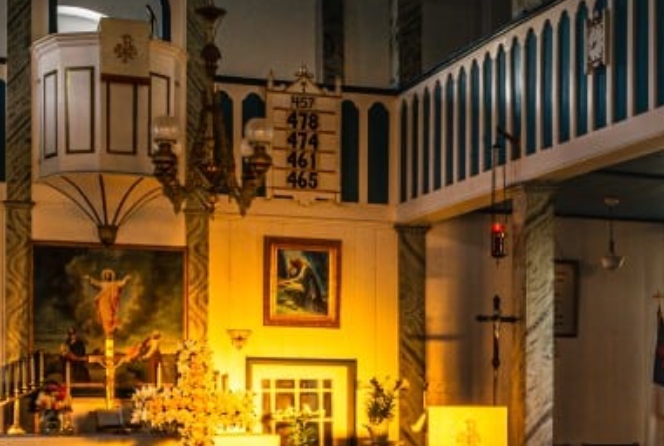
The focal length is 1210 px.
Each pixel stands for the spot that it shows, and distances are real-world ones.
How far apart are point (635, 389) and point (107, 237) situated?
6.73 m

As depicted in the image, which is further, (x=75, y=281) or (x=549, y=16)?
(x=75, y=281)

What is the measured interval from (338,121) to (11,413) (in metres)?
4.57

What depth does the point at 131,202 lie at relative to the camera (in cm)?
1238

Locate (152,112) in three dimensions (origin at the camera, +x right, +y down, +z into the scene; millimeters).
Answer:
(-1628, -999, 11020)

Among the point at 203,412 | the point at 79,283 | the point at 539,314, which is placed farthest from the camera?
the point at 79,283

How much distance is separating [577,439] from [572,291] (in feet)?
5.80

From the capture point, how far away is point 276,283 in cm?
1299

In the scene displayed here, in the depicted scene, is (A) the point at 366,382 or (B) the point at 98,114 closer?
(B) the point at 98,114

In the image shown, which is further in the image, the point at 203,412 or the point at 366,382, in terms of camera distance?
the point at 366,382

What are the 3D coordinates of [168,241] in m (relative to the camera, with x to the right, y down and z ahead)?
(-1.72, 0.19, 12.67)

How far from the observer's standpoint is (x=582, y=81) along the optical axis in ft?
32.4

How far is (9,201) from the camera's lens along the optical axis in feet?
39.8

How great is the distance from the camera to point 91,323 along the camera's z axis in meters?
12.3

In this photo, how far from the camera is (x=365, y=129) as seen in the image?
44.0 ft

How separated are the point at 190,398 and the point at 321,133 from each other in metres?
5.87

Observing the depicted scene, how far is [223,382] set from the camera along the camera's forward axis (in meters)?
12.4

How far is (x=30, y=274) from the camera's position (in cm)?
1211

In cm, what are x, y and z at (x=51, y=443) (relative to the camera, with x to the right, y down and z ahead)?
(-249, 195, 1062)

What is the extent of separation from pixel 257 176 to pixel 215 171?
1.16ft

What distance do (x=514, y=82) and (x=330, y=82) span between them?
342 centimetres

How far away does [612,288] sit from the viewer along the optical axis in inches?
578

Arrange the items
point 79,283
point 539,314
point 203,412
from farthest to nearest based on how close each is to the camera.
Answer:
point 79,283 → point 539,314 → point 203,412
